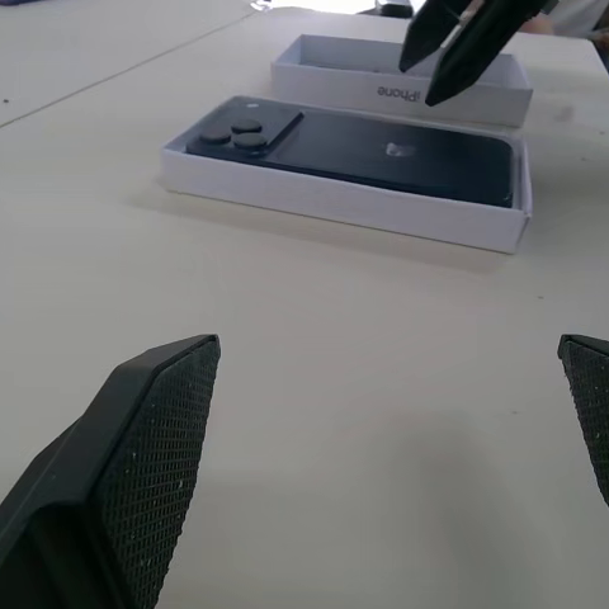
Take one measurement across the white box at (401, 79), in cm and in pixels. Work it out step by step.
True span ≈ 18.0 cm
Opposite edges: (271, 65), (531, 93)
Span in pixels = √((531 − 271)² + (93 − 65)²) = 262 px
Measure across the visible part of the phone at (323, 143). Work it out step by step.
True span ≈ 15.7 cm
Opposite edges: (202, 123), (512, 175)
Span in pixels = √((512 − 202)² + (175 − 123)²) = 314 px
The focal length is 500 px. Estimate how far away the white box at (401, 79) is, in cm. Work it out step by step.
Distance from the camera = focal length × true span ÷ span in pixels = 500 × 18.0 ÷ 262 = 34.4 cm
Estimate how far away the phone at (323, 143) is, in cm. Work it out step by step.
Distance from the camera = focal length × true span ÷ span in pixels = 500 × 15.7 ÷ 314 = 25.0 cm
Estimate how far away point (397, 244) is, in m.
0.224
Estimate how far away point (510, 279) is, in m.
0.211
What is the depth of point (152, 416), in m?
0.070
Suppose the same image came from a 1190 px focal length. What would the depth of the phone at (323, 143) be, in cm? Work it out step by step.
Distance from the camera = focal length × true span ÷ span in pixels = 1190 × 15.7 ÷ 314 = 59.5 cm
